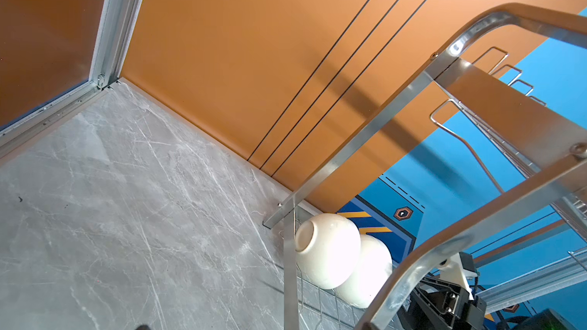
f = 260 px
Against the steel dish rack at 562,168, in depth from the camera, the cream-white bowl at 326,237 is farther.
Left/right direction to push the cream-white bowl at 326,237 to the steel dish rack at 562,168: right.
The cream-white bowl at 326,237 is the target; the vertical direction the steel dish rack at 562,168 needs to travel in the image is down.
